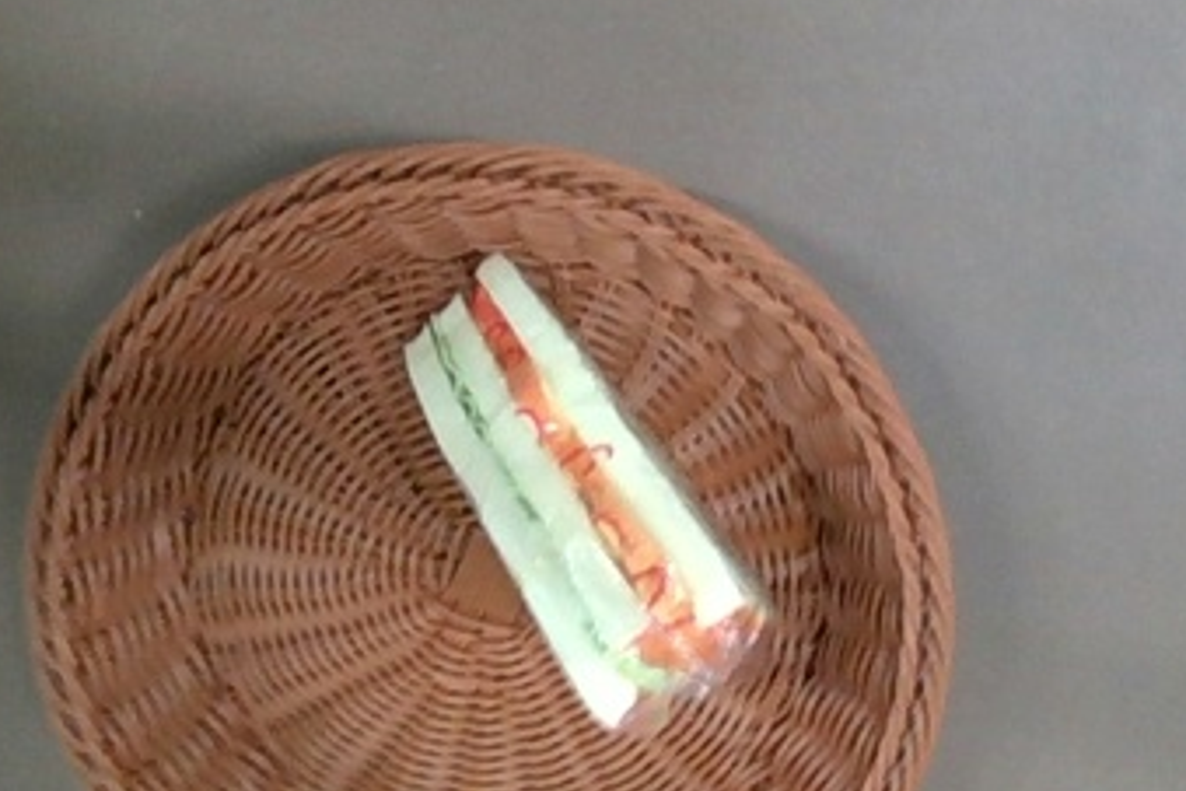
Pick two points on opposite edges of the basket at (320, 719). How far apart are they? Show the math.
Physical size: about 28.7 cm
Edges: (33, 591), (949, 591)
Apparent size = 949 - 33 = 916 px
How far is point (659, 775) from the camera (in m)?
0.47
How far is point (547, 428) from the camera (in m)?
0.39
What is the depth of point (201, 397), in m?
0.45
